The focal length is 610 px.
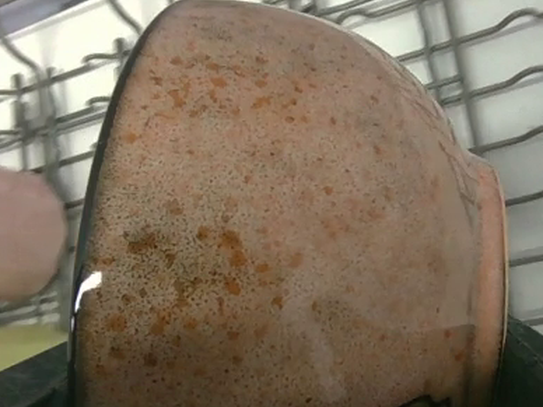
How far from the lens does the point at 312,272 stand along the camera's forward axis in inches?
3.48

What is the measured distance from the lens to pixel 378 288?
9.1 cm

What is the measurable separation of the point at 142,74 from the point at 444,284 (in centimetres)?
5.8

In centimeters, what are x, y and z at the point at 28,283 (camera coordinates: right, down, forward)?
(-14.4, 4.8, 37.3)

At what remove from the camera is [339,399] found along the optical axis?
0.089 metres

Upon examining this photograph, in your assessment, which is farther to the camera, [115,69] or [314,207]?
[115,69]

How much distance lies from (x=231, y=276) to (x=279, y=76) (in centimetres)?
3.5

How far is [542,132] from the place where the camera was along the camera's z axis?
0.285 m

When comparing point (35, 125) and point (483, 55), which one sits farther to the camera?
point (35, 125)

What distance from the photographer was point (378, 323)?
9.1 centimetres

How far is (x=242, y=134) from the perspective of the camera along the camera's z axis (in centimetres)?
9.3

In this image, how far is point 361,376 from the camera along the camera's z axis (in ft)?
0.294

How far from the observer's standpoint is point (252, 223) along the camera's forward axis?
88mm

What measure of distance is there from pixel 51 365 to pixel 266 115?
5.2 centimetres

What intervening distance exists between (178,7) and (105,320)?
0.189 ft

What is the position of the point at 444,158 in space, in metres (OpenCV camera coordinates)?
(0.031, -0.008, 0.106)

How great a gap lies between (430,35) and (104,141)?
0.260 metres

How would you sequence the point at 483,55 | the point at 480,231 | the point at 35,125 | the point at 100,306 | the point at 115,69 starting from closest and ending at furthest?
the point at 100,306
the point at 480,231
the point at 483,55
the point at 115,69
the point at 35,125

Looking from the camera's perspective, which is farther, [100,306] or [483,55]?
[483,55]

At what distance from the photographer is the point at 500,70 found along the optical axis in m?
0.298

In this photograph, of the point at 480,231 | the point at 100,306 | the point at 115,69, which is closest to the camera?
the point at 100,306

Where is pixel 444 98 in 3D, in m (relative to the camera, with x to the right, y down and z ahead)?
(0.089, -0.054, 0.308)
